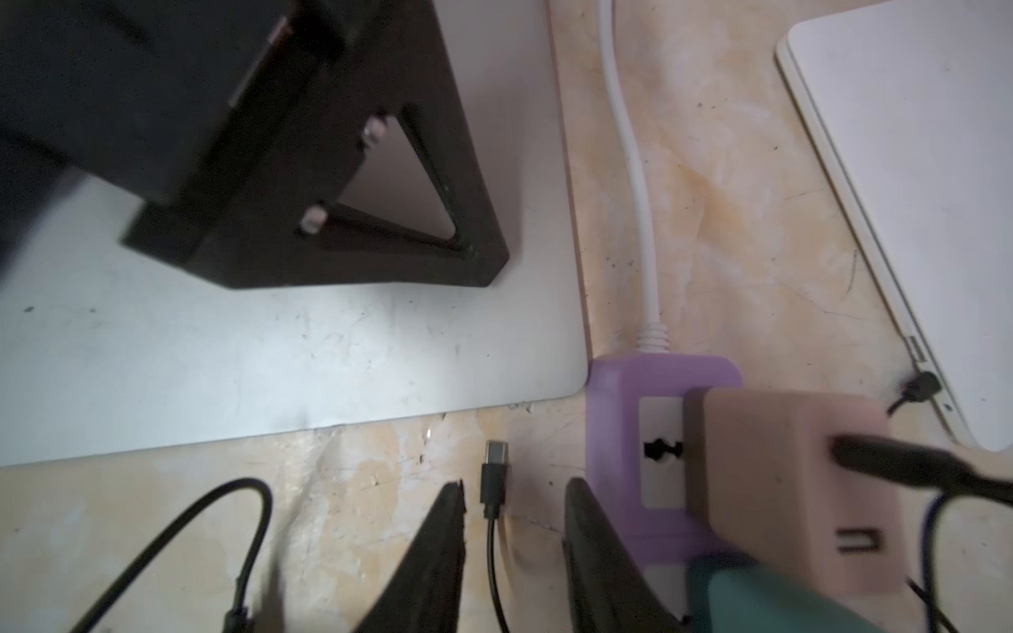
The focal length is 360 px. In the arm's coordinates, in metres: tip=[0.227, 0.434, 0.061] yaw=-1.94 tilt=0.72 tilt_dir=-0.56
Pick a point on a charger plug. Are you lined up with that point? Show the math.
Charger plug: pixel (494, 457)
Where the gripper would land if lowered straight down: (494, 482)
Error right in the image ≈ 0.000 m
Error up in the image ≈ 0.008 m
Image right, in the arm's axes = (cos(yaw), sin(yaw)) = (cos(-1.94), sin(-1.94)) = (-0.361, -0.933)
Image up, in the arm's axes = (-sin(yaw), cos(yaw)) = (0.933, -0.361)
Move = error right × image right + error up × image up = 0.000 × (-0.361, -0.933) + 0.008 × (0.933, -0.361) = (0.007, -0.003) m
Goal = tip + move = (0.227, 0.434) + (0.007, -0.003) = (0.234, 0.431) m
Length of the move = √(0.007² + (-0.003)²) = 0.008 m
Lined up (within 0.02 m)? 0.008 < 0.02, so yes
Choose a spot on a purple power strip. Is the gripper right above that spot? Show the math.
Purple power strip: pixel (608, 416)
Where the gripper would land if lowered straight down: (494, 482)
Error right in the image ≈ 0.039 m
Error up in the image ≈ 0.022 m
Image right, in the arm's axes = (cos(yaw), sin(yaw)) = (cos(-1.94), sin(-1.94)) = (-0.361, -0.933)
Image up, in the arm's axes = (-sin(yaw), cos(yaw)) = (0.933, -0.361)
Move = error right × image right + error up × image up = 0.039 × (-0.361, -0.933) + 0.022 × (0.933, -0.361) = (0.006, -0.044) m
Goal = tip + move = (0.227, 0.434) + (0.006, -0.044) = (0.233, 0.390) m
Length of the move = √(0.006² + (-0.044)²) = 0.044 m
Lined up (within 0.02 m)? 0.044 ≥ 0.02, so no
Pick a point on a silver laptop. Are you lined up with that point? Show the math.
Silver laptop: pixel (275, 355)
Where the gripper would land if lowered straight down: (494, 482)
Error right in the image ≈ -0.080 m
Error up in the image ≈ 0.041 m
Image right, in the arm's axes = (cos(yaw), sin(yaw)) = (cos(-1.94), sin(-1.94)) = (-0.361, -0.933)
Image up, in the arm's axes = (-sin(yaw), cos(yaw)) = (0.933, -0.361)
Move = error right × image right + error up × image up = -0.080 × (-0.361, -0.933) + 0.041 × (0.933, -0.361) = (0.067, 0.060) m
Goal = tip + move = (0.227, 0.434) + (0.067, 0.060) = (0.294, 0.494) m
Length of the move = √(0.067² + 0.060²) = 0.090 m
Lined up (within 0.02 m)? 0.090 ≥ 0.02, so no
